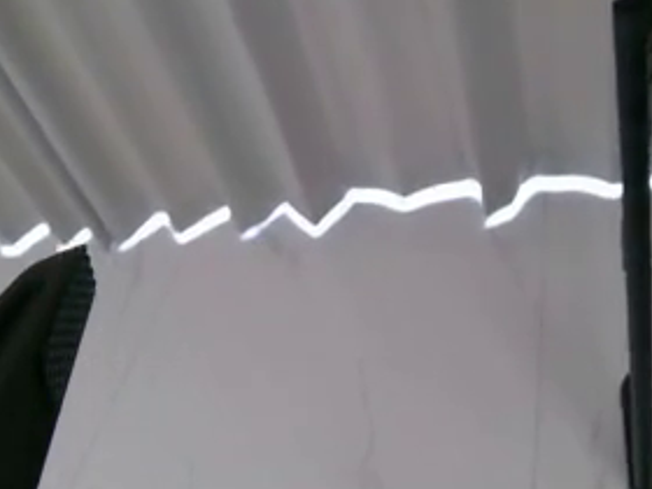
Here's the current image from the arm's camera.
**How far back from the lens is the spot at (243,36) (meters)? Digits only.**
1.33

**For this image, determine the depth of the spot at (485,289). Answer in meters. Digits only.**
1.37

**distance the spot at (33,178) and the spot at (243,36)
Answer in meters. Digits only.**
0.66

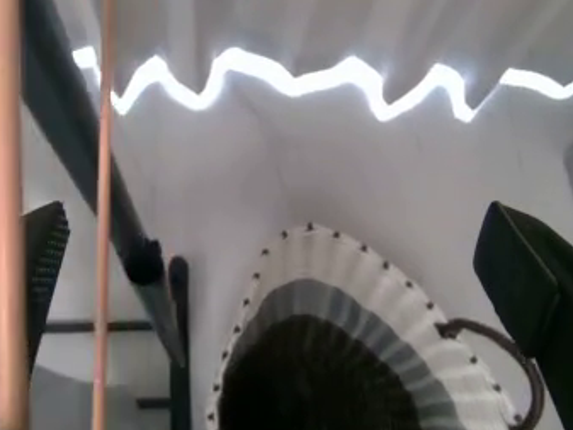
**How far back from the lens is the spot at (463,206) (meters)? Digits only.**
1.25

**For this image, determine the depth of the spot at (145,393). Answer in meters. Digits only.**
0.99

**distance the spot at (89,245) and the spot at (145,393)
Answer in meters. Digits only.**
0.31

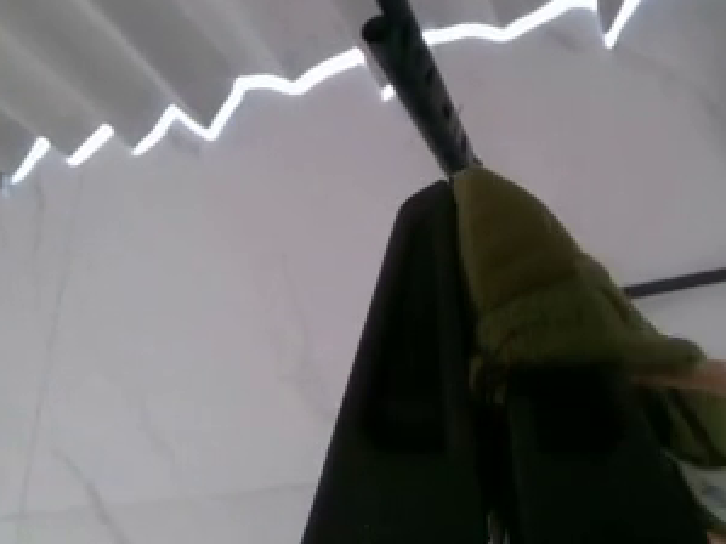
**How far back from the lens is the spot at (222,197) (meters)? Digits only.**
1.49

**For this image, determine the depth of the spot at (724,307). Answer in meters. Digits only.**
1.09

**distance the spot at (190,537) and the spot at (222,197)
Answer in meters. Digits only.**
0.60

